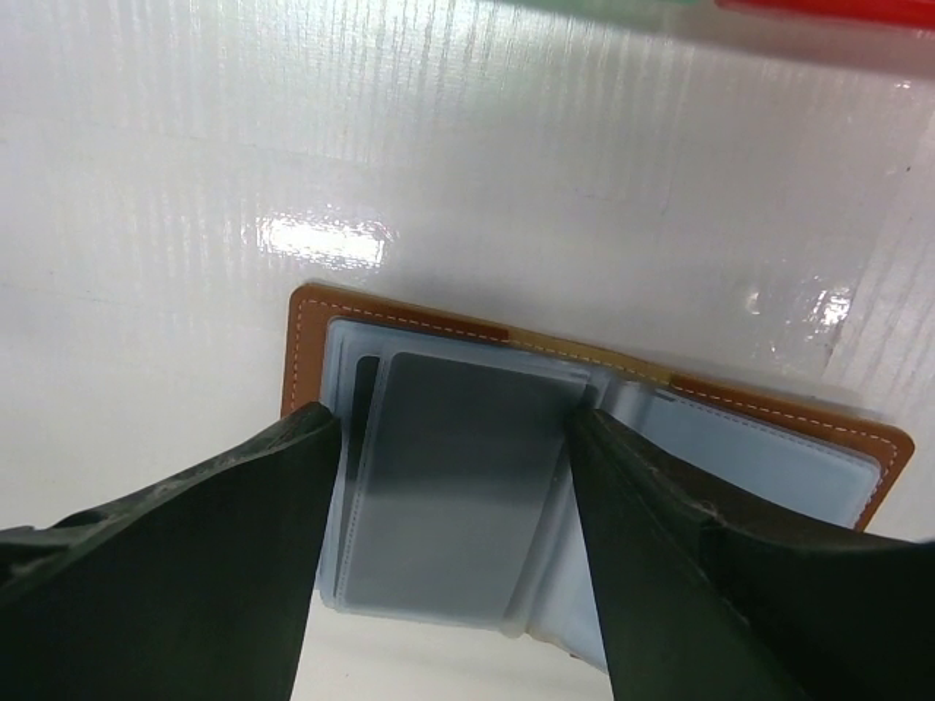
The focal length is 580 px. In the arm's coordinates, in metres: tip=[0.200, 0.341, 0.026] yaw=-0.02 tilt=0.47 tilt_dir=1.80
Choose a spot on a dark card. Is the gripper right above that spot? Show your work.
Dark card: at (455, 489)
Spot straight below the gripper: (454, 417)
Error right in the image ≈ 0.001 m
Error up in the image ≈ -0.021 m
Image right, in the arm's axes = (cos(yaw), sin(yaw)) = (cos(-0.02), sin(-0.02)) = (1.000, -0.020)
Image up, in the arm's axes = (-sin(yaw), cos(yaw)) = (0.020, 1.000)
Move = error right * image right + error up * image up = 0.001 * (1.000, -0.020) + (-0.021) * (0.020, 1.000) = (0.001, -0.021) m
New position = tip + move = (0.200, 0.341) + (0.001, -0.021) = (0.201, 0.320) m
Length of the move = sqrt(0.001^2 + (-0.021)^2) = 0.021 m
Lined up (within 0.02 m)? 0.021 >= 0.02, so no
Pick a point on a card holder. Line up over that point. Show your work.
Card holder: at (310, 352)
Spot straight below the gripper: (454, 417)
Error right in the image ≈ -0.039 m
Error up in the image ≈ 0.012 m
Image right, in the arm's axes = (cos(yaw), sin(yaw)) = (cos(-0.02), sin(-0.02)) = (1.000, -0.020)
Image up, in the arm's axes = (-sin(yaw), cos(yaw)) = (0.020, 1.000)
Move = error right * image right + error up * image up = -0.039 * (1.000, -0.020) + 0.012 * (0.020, 1.000) = (-0.039, 0.013) m
New position = tip + move = (0.200, 0.341) + (-0.039, 0.013) = (0.161, 0.354) m
Length of the move = sqrt((-0.039)^2 + 0.013^2) = 0.041 m
Lined up to begin with (within 0.02 m)? 0.041 >= 0.02, so no
